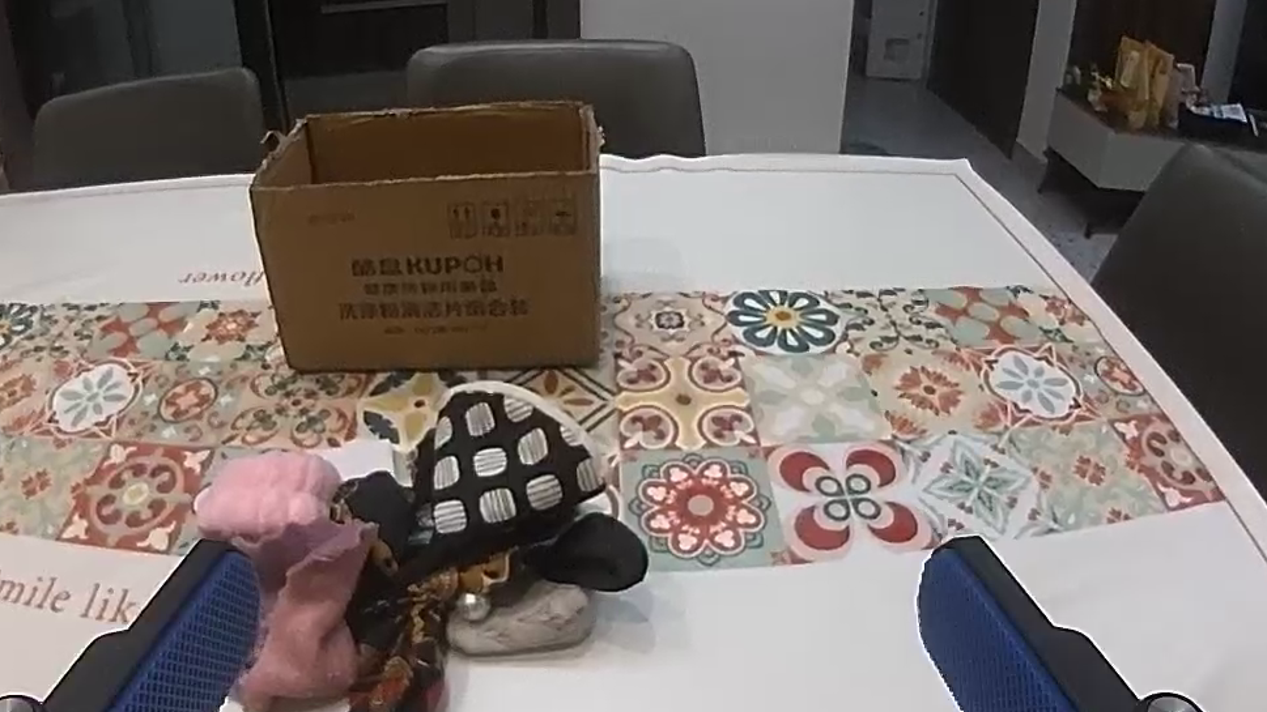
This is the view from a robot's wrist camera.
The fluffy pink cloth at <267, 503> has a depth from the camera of 37.9 centimeters.
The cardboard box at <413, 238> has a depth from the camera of 51.2 centimeters.
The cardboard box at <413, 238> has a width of 22.9 centimeters.
